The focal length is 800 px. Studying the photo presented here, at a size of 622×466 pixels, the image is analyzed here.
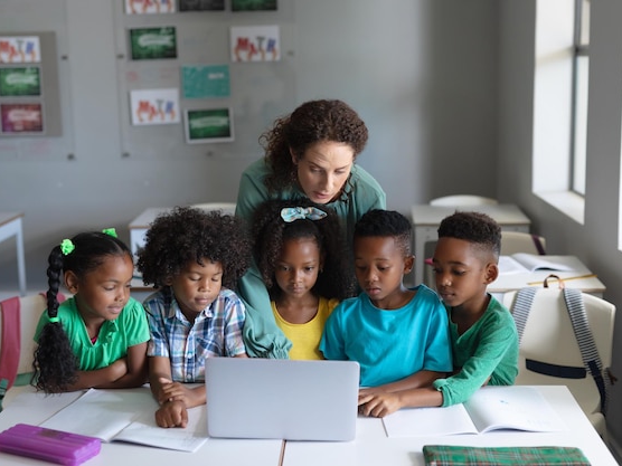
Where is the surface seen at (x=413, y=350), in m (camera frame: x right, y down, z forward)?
(0.25, 0.29, 1.97)

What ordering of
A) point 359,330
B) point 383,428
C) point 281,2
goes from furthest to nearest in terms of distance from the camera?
point 281,2 > point 359,330 > point 383,428

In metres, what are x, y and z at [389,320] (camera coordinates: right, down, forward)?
(0.20, 0.22, 2.00)

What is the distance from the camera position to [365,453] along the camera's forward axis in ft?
5.22

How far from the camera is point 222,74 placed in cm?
506

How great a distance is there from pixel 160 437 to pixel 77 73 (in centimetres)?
388

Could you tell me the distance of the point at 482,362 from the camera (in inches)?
74.4

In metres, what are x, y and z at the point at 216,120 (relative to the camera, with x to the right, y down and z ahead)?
(-0.61, -0.73, 5.13)

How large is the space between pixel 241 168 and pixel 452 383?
3.54 metres

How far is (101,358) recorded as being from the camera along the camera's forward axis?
203cm

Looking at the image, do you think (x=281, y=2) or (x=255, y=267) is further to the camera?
(x=281, y=2)

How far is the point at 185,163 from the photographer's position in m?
5.19

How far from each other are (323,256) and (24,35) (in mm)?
3637

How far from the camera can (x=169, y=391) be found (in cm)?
187

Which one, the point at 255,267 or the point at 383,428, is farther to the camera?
the point at 255,267

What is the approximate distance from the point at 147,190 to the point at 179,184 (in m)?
0.22

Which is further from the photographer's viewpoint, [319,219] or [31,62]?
[31,62]

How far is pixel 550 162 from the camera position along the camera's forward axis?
4.21 m

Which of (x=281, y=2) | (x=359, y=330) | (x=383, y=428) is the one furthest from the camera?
(x=281, y=2)

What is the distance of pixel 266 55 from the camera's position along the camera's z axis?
5035 mm

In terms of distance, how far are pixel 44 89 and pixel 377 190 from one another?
3.51m

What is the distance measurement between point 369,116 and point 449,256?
124 inches

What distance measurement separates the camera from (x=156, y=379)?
6.41 ft
